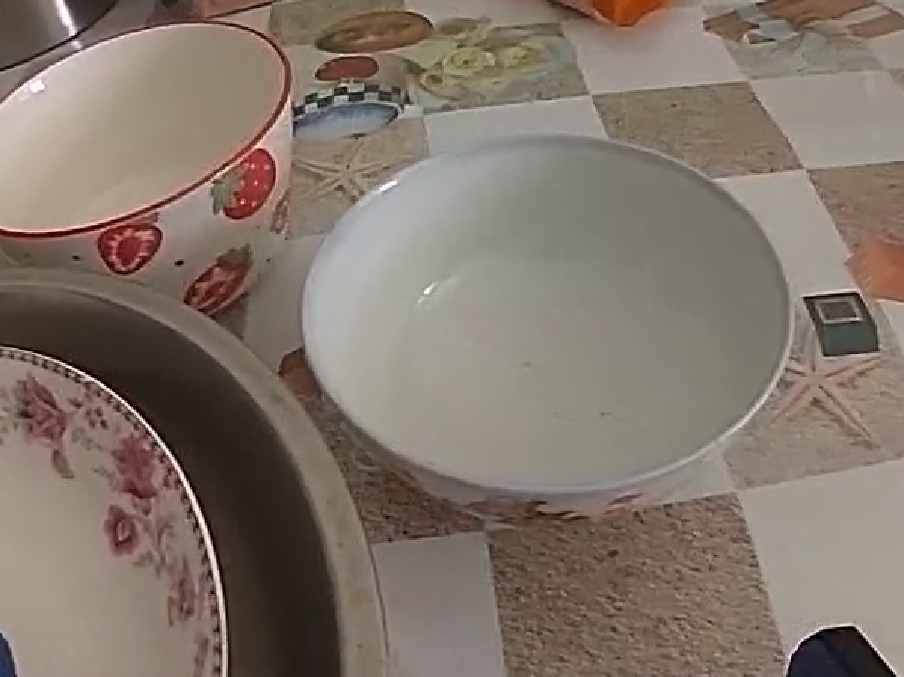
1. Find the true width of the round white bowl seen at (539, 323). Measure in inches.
It's about 4.4 in across.
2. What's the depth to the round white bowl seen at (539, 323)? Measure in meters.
0.248 m or so.
